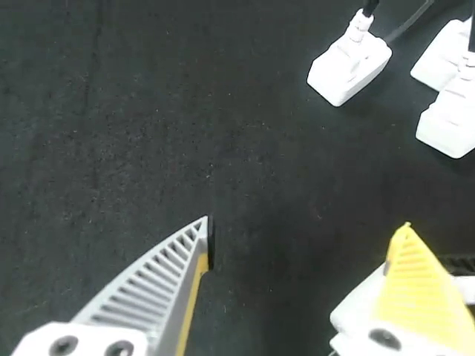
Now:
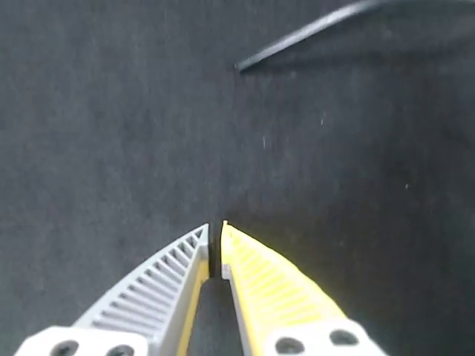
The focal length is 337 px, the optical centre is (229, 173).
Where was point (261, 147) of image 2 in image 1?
[222, 318]
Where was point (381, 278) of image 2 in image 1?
out of view
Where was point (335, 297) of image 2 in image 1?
out of view
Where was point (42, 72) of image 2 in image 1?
[46, 254]
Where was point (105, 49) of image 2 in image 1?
[100, 235]
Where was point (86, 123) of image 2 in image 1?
[78, 299]
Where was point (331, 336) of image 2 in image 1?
out of view
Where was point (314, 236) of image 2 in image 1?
out of view
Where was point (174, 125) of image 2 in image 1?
hidden
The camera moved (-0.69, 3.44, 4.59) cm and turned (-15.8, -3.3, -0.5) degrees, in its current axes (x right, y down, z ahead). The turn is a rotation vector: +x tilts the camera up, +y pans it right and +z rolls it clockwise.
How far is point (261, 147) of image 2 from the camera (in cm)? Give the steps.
In image 1: (222, 318)
Lens distortion: small
Without the rotation = (222, 318) rotated by (15.8, 3.3, 0.5) degrees = (241, 217)
Parallax in y = 217 - 147 = 70 px
Pixels from centre = 217 - 173 = 44 px
Depth = (focal length * move down - pixels from centre * move ahead) / parallax = (337 * 3.44 - 44 * 4.59) / 70 = (1159.28 - 201.96) / 70 = 957.32 / 70 = 13.7 cm
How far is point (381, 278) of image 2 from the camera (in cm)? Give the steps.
In image 1: out of view, so can't triangulate
Depth by eye: about 13.0 cm
